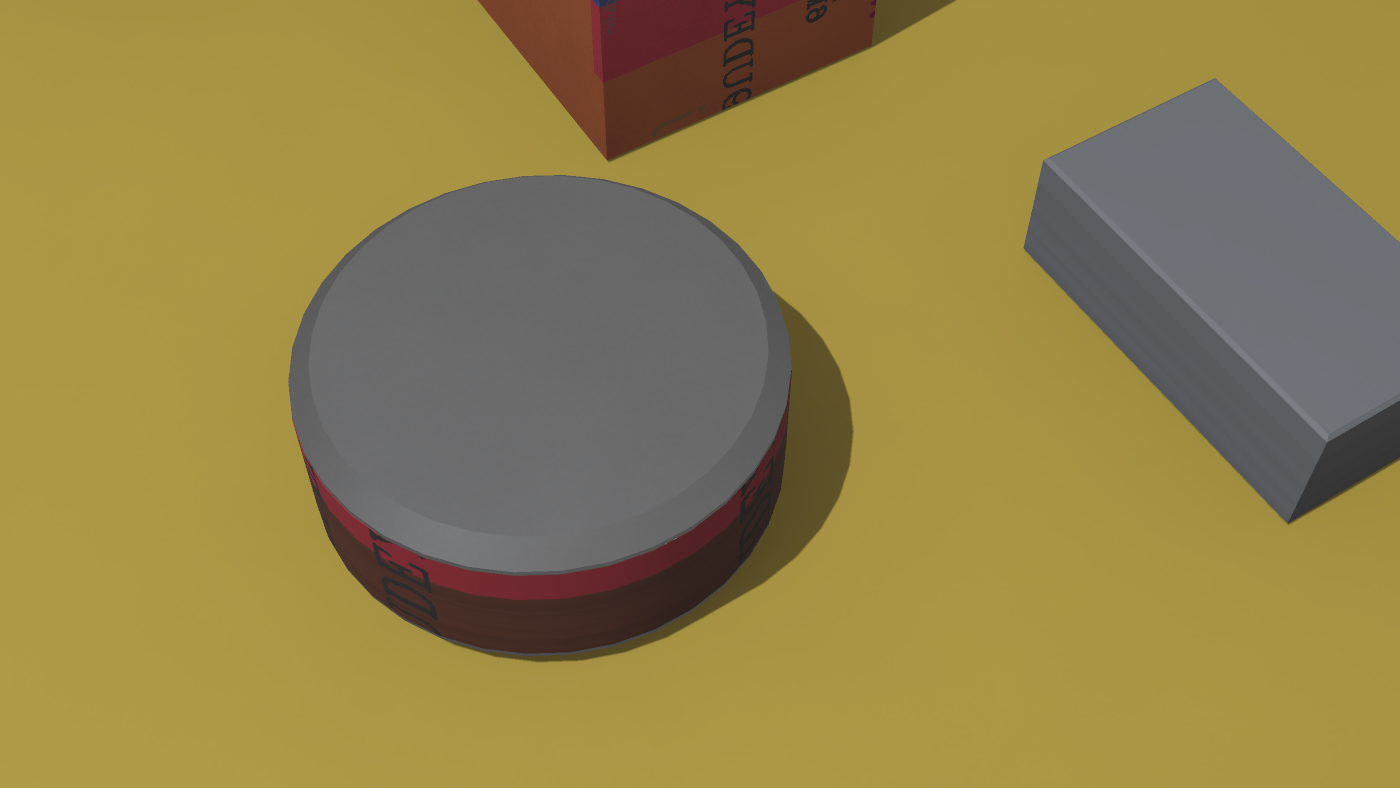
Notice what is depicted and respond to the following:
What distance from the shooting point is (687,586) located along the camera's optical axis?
30.4cm

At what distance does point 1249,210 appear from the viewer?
1.108 feet

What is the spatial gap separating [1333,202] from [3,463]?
249 mm

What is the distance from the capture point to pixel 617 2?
0.349 metres

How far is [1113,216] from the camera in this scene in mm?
337

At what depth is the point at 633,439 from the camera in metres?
0.296

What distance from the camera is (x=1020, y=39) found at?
404mm

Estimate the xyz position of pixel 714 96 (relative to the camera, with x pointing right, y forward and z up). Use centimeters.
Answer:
(0.3, 38.4, 6.2)

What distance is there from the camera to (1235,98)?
1.166 ft

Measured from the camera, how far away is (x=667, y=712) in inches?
12.02

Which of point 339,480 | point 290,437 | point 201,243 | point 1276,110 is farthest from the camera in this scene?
point 1276,110

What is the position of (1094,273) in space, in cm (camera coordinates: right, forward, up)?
(7.5, 34.7, 2.3)

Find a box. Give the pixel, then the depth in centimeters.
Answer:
(1234, 289), 32.6 centimeters

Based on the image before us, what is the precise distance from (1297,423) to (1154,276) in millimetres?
38

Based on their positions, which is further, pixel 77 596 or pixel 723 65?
pixel 723 65

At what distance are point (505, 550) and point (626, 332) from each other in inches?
1.81

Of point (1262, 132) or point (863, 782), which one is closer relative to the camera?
point (863, 782)

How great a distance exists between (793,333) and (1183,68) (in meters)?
0.115
